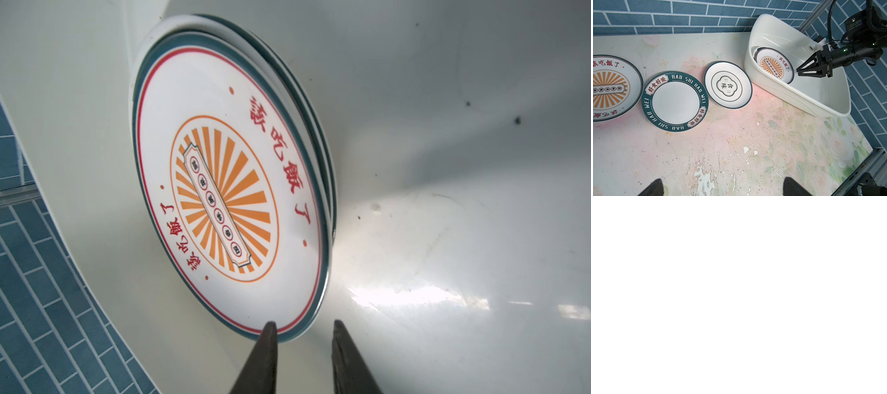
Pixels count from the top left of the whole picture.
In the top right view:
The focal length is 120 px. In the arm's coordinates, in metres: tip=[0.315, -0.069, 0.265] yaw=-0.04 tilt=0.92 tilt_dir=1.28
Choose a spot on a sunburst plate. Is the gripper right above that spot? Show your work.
Sunburst plate: at (597, 88)
Spot straight below the gripper: (694, 170)
Error right in the picture ≈ -0.259 m
Error up in the picture ≈ 0.184 m
Picture right, in the arm's axes = (cos(yaw), sin(yaw)) = (cos(-0.04), sin(-0.04)) = (0.999, -0.040)
Picture up, in the arm's axes = (-sin(yaw), cos(yaw)) = (0.040, 0.999)
Move = error right × picture right + error up × picture up = -0.259 × (0.999, -0.040) + 0.184 × (0.040, 0.999) = (-0.251, 0.194) m
Target = tip + move = (0.315, -0.069) + (-0.251, 0.194) = (0.064, 0.125) m
Length of the move = √((-0.251)² + 0.194²) = 0.317 m
Lined up (within 0.02 m)? 0.317 ≥ 0.02, so no
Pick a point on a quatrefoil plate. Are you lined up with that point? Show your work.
Quatrefoil plate: at (727, 84)
Spot straight below the gripper: (694, 170)
Error right in the picture ≈ 0.096 m
Error up in the picture ≈ 0.262 m
Picture right, in the arm's axes = (cos(yaw), sin(yaw)) = (cos(-0.04), sin(-0.04)) = (0.999, -0.040)
Picture up, in the arm's axes = (-sin(yaw), cos(yaw)) = (0.040, 0.999)
Move = error right × picture right + error up × picture up = 0.096 × (0.999, -0.040) + 0.262 × (0.040, 0.999) = (0.106, 0.258) m
Target = tip + move = (0.315, -0.069) + (0.106, 0.258) = (0.421, 0.189) m
Length of the move = √(0.106² + 0.258²) = 0.279 m
Lined up (within 0.02 m)? 0.279 ≥ 0.02, so no
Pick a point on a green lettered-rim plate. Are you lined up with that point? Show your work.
Green lettered-rim plate: at (675, 101)
Spot straight below the gripper: (694, 170)
Error right in the picture ≈ -0.069 m
Error up in the picture ≈ 0.174 m
Picture right, in the arm's axes = (cos(yaw), sin(yaw)) = (cos(-0.04), sin(-0.04)) = (0.999, -0.040)
Picture up, in the arm's axes = (-sin(yaw), cos(yaw)) = (0.040, 0.999)
Move = error right × picture right + error up × picture up = -0.069 × (0.999, -0.040) + 0.174 × (0.040, 0.999) = (-0.062, 0.177) m
Target = tip + move = (0.315, -0.069) + (-0.062, 0.177) = (0.253, 0.108) m
Length of the move = √((-0.062)² + 0.177²) = 0.188 m
Lined up (within 0.02 m)? 0.188 ≥ 0.02, so no
